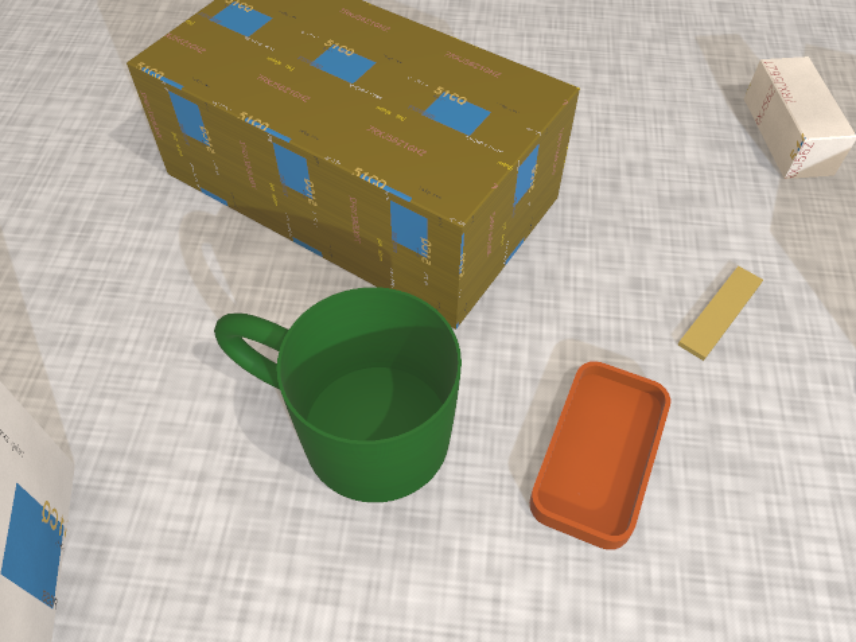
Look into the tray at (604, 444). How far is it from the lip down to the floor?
0.8 centimeters
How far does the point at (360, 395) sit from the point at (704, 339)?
16.9 centimeters
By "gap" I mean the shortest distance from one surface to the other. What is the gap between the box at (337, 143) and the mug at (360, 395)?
3.2 centimeters
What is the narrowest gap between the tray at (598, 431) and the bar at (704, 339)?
3.1 centimeters
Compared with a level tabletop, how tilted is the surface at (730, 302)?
0°
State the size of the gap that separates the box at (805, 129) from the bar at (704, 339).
7.8 centimeters
